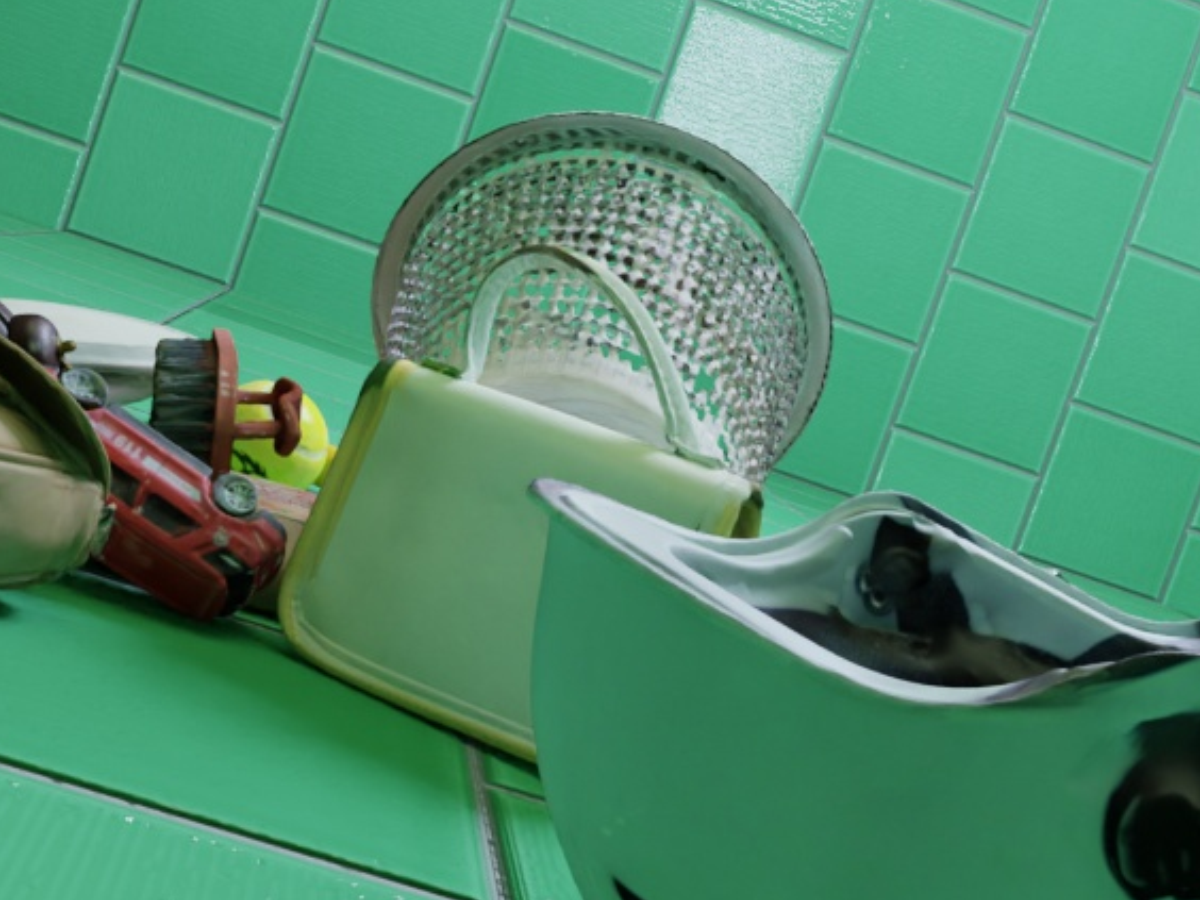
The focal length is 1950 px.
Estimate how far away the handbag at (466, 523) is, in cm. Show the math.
Edges: (646, 304), (299, 655)
Real span ≈ 18.2 cm
Span in the image = sqrt((646 - 299)^2 + (655 - 304)^2) = 494 px
Depth = focal length * real span / span in the image = 1950 * 18.2 / 494 = 71.8 cm
